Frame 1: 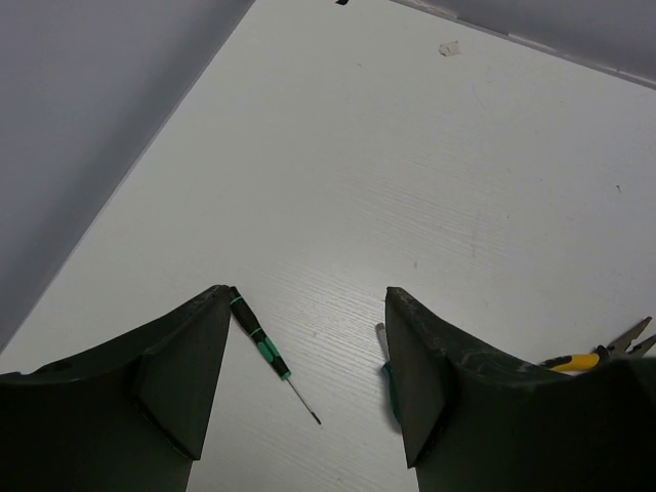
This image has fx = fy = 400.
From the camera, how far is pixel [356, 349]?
Roughly 14.9 inches from the viewpoint.
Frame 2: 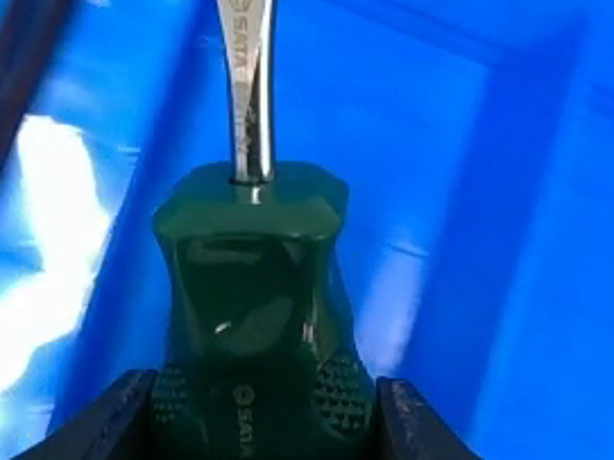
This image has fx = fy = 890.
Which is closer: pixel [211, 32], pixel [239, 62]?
Pixel [239, 62] is nearer the lens.
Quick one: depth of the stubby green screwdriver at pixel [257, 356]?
4.6 inches.
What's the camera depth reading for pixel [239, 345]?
4.6 inches or so.
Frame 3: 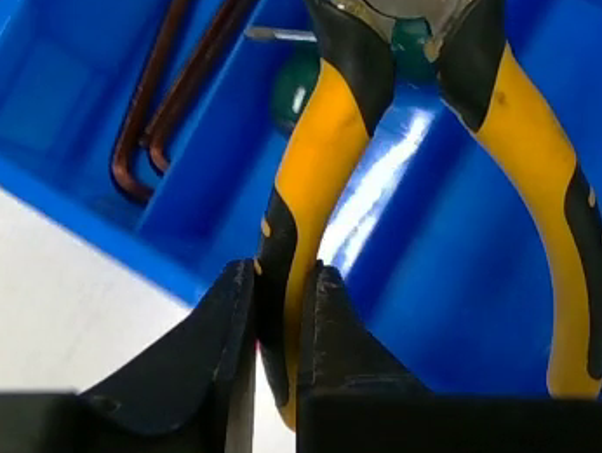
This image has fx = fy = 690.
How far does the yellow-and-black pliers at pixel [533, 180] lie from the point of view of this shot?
4.9 inches from the camera.
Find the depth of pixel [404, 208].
It's 11.7 inches away.
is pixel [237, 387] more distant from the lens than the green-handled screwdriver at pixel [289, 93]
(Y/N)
N
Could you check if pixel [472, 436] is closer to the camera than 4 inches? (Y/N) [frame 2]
N
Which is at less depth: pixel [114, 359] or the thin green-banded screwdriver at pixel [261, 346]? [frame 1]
Pixel [114, 359] is the nearer one.
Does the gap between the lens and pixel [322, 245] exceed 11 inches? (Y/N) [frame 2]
N
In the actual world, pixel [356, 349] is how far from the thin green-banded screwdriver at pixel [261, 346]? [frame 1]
Close to 3.4 inches.
